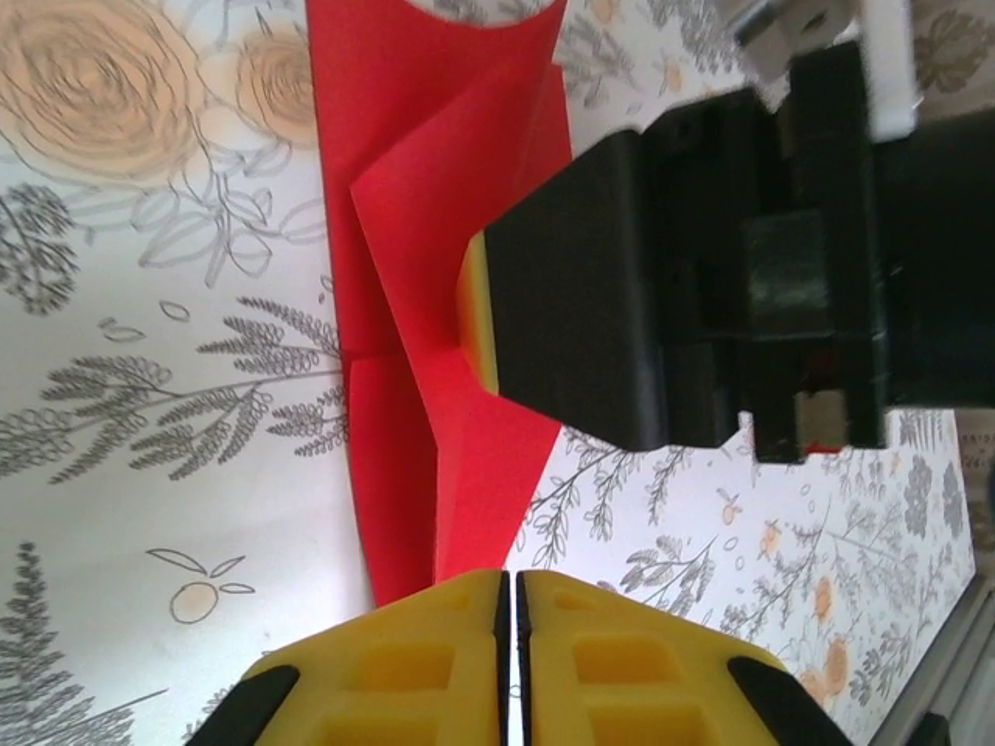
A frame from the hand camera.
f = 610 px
<question>How far would the fingers have to move in a straight line to touch the creased red paper at <412, 280>? Round it. Say it as you would aloud.</question>
<answer>Nine centimetres</answer>
